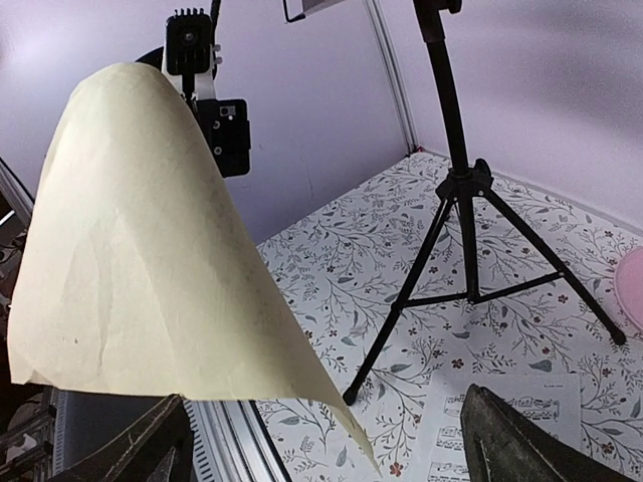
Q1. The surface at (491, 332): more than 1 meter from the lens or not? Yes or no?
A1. no

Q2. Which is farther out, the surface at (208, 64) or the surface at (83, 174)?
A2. the surface at (208, 64)

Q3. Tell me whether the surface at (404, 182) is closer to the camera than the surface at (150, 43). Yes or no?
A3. no

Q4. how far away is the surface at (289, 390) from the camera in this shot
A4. roughly 0.098 meters

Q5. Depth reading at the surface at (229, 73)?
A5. roughly 0.730 meters

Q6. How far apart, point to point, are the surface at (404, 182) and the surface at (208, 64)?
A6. roughly 0.694 meters

